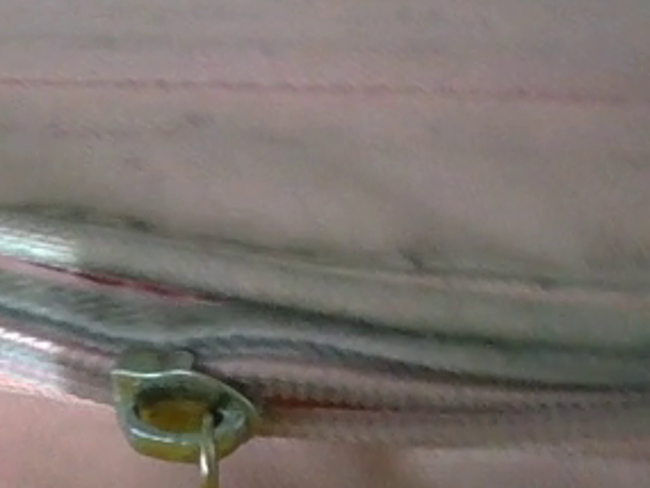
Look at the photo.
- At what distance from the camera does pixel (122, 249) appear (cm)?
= 9.0
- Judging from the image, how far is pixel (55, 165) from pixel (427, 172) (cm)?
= 4.1
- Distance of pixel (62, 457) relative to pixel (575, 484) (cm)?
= 5.3
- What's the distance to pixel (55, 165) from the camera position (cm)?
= 9.9
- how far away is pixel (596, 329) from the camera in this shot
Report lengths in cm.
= 8.7
